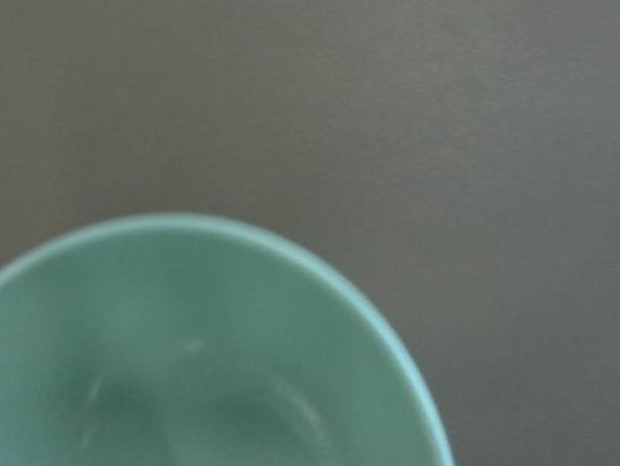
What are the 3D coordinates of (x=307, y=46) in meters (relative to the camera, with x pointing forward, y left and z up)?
(0.236, 0.001, 0.064)

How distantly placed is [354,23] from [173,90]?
6.6 cm

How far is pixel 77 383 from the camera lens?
0.637 ft

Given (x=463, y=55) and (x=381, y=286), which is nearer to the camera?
(x=381, y=286)

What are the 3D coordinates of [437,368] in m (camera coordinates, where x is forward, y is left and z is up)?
(0.195, -0.036, -0.038)

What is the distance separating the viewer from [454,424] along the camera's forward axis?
0.189 metres

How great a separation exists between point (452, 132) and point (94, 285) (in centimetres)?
11.4

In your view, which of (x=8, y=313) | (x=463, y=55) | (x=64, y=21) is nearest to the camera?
(x=8, y=313)

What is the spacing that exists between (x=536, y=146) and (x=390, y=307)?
6.8cm

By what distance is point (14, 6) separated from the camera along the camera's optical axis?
26.0 cm

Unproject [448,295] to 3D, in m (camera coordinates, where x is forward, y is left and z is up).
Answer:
(0.200, -0.040, -0.018)

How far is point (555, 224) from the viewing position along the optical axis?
0.202 metres

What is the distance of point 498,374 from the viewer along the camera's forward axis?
19.1cm

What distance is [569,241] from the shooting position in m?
0.200

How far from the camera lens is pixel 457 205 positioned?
8.23 inches

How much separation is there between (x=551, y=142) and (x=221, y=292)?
0.110 m

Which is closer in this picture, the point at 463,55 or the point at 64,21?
the point at 463,55

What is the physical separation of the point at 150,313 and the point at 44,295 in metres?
0.027

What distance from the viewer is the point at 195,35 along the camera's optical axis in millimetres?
244

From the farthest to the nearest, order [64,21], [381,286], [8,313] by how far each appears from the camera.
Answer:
[64,21] → [381,286] → [8,313]

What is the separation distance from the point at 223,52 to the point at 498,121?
9.7 centimetres

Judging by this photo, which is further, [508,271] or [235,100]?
[235,100]

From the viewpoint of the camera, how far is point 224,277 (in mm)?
200
